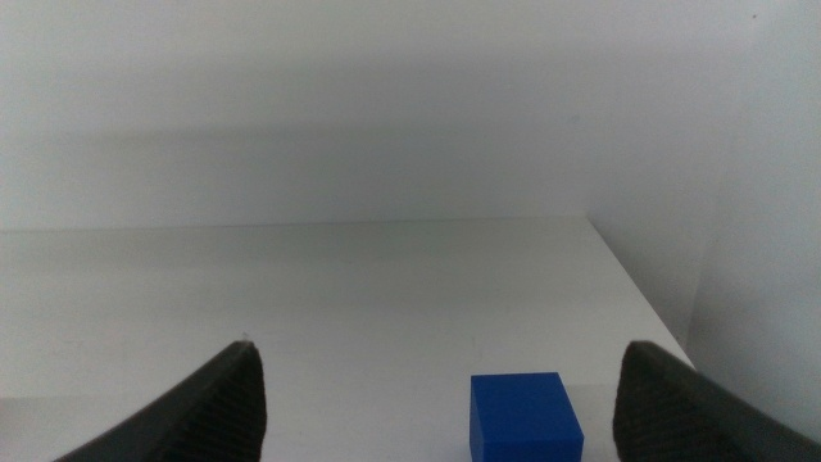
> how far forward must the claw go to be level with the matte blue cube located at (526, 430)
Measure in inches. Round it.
6 in
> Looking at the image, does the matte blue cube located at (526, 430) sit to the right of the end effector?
yes
